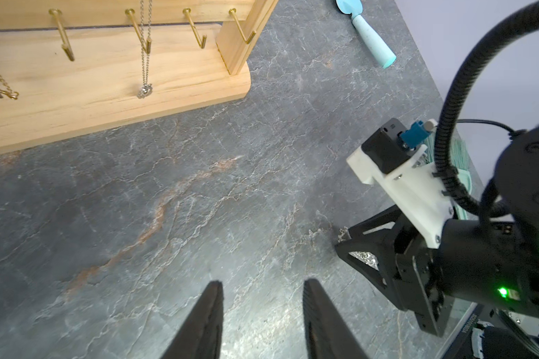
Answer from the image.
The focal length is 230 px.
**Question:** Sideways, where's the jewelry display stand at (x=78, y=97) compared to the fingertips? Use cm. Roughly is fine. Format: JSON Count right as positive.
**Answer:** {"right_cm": -15}

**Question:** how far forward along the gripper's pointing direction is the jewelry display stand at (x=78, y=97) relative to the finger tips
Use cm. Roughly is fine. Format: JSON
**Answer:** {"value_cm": 13}

